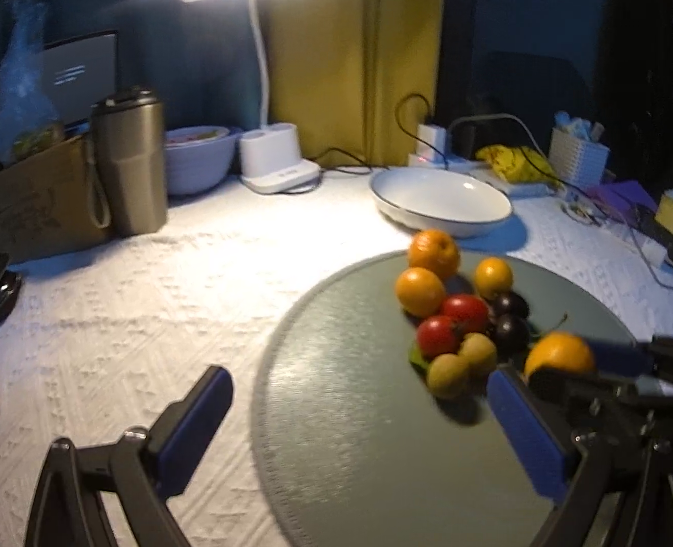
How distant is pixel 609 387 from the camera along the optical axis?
0.083 m

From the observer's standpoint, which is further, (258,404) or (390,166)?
(390,166)

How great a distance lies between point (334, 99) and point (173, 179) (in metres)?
0.263

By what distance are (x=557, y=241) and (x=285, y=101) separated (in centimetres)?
43.6

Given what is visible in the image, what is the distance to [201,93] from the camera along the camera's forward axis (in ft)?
1.363

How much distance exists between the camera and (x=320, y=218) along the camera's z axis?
349 mm

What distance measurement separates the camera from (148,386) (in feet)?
0.537

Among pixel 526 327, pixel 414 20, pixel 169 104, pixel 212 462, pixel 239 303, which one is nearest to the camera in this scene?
pixel 212 462

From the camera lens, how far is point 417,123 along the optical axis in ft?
1.539

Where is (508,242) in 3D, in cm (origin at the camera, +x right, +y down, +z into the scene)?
(19.6, -3.7, 31.8)

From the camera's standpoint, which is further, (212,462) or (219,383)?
(212,462)

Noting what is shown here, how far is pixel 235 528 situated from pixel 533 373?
15.8cm

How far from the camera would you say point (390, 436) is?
0.477ft

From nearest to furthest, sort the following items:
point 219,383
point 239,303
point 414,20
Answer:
point 219,383
point 239,303
point 414,20

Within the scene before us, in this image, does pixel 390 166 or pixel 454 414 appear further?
pixel 390 166

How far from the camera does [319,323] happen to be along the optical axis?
0.702ft

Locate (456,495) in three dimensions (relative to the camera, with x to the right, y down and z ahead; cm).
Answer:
(5.7, 10.8, 11.6)

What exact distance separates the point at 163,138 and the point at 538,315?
1.334ft

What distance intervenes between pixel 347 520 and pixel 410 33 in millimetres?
548

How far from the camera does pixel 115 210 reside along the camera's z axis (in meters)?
0.279

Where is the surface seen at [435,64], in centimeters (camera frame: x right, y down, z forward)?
(14.8, -32.9, 38.9)

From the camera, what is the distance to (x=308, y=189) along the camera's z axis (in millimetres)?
420

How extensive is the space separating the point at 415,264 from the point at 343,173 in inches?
11.78
